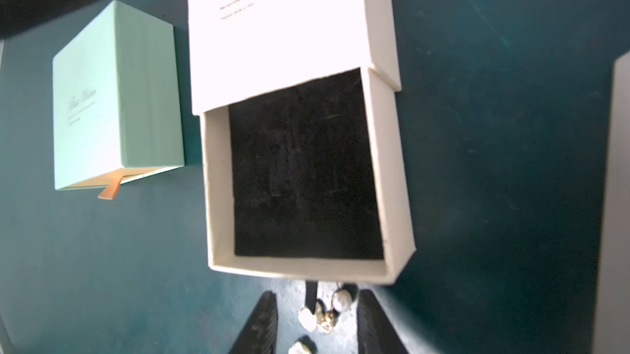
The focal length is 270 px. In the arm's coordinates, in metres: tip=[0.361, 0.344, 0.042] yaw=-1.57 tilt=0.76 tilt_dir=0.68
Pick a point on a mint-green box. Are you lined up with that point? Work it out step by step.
Mint-green box: at (117, 105)
Going straight down, the gripper lands at: (340, 286)
Error right in the picture ≈ -0.118 m
Error up in the picture ≈ 0.081 m
Picture right, in the arm's axes = (cos(yaw), sin(yaw)) = (cos(-1.57), sin(-1.57)) = (0.001, -1.000)
Picture up, in the arm's axes = (-sin(yaw), cos(yaw)) = (1.000, 0.001)
Move = error right × picture right + error up × picture up = -0.118 × (0.001, -1.000) + 0.081 × (1.000, 0.001) = (0.081, 0.118) m
New position = tip + move = (0.361, 0.344) + (0.081, 0.118) = (0.442, 0.462) m
Length of the move = √(0.081² + 0.118²) = 0.143 m
Lined up (within 0.02 m)? 0.143 ≥ 0.02, so no
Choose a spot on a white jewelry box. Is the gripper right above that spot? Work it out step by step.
White jewelry box: at (296, 78)
Going straight down, the gripper lands at: (340, 286)
Error right in the picture ≈ 0.002 m
Error up in the picture ≈ 0.074 m
Picture right, in the arm's axes = (cos(yaw), sin(yaw)) = (cos(-1.57), sin(-1.57)) = (0.001, -1.000)
Picture up, in the arm's axes = (-sin(yaw), cos(yaw)) = (1.000, 0.001)
Move = error right × picture right + error up × picture up = 0.002 × (0.001, -1.000) + 0.074 × (1.000, 0.001) = (0.074, -0.002) m
New position = tip + move = (0.361, 0.344) + (0.074, -0.002) = (0.435, 0.342) m
Length of the move = √(0.074² + (-0.002)²) = 0.074 m
Lined up (within 0.02 m)? 0.074 ≥ 0.02, so no
